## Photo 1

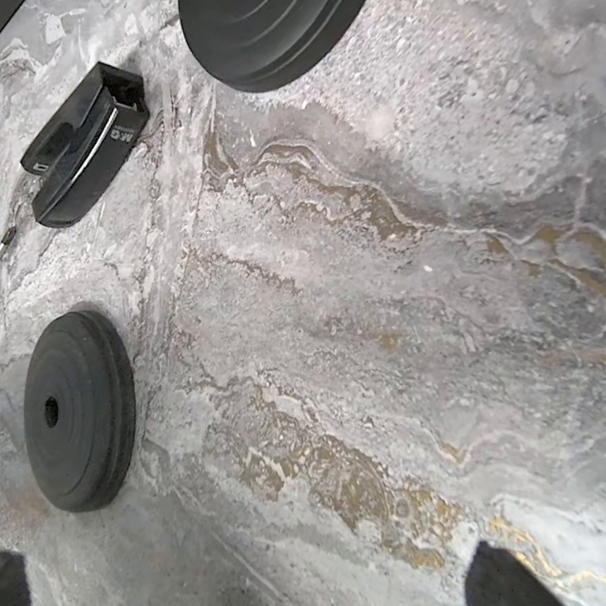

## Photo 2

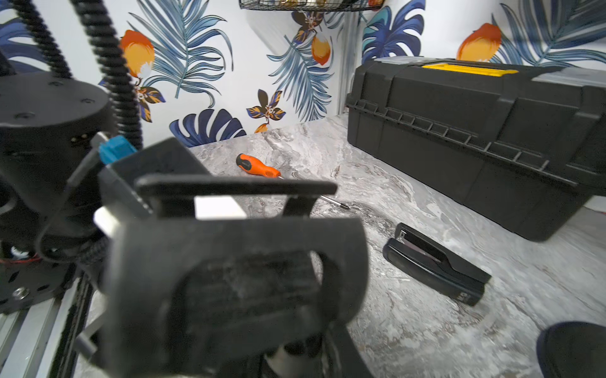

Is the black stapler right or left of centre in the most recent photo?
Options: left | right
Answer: right
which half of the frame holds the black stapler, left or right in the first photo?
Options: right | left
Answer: left
